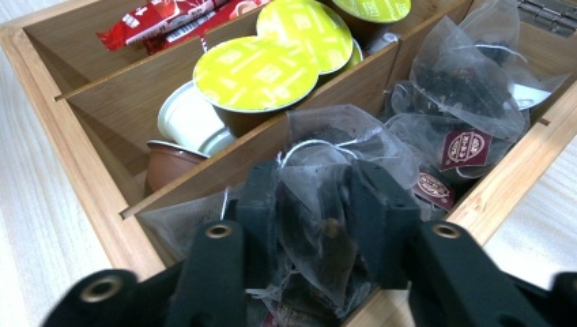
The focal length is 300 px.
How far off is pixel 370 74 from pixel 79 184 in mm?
129

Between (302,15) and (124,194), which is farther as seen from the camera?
(302,15)

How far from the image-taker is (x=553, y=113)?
0.115 meters

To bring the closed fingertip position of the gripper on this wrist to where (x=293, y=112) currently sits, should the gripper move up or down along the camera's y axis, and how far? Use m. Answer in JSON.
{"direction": "up", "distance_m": 0.026}

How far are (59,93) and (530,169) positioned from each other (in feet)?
0.608

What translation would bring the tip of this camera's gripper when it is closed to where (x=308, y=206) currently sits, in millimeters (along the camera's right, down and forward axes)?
(-3, 6, -25)

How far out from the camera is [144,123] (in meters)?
0.156

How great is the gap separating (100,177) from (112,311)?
2.60 inches

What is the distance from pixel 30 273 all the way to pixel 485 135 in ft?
0.768

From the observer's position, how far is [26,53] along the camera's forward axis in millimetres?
141

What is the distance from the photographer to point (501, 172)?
10.1 centimetres

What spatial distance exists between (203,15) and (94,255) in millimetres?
147

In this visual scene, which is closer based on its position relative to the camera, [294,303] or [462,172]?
[294,303]

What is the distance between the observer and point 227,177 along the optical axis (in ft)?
0.374

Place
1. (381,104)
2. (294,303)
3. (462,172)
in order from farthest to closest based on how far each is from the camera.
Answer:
(381,104) > (462,172) > (294,303)

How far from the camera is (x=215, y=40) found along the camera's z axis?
15.2 centimetres

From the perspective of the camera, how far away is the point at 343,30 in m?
0.163

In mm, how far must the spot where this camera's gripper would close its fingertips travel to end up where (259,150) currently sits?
24

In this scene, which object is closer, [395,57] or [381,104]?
[395,57]

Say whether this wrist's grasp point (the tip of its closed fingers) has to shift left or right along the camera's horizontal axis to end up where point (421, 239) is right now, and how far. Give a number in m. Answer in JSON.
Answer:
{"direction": "right", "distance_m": 0.020}

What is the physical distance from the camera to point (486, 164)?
0.117m

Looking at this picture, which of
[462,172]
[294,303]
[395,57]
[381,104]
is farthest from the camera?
[381,104]

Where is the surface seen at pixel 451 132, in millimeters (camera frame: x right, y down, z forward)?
(75, -14, 136)

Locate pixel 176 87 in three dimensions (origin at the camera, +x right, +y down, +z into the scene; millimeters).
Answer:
(-58, -39, 154)

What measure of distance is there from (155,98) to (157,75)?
0.012 m

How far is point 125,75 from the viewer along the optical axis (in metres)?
0.134

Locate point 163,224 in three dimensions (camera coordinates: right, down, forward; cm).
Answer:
(-4.2, 2.1, 10.0)
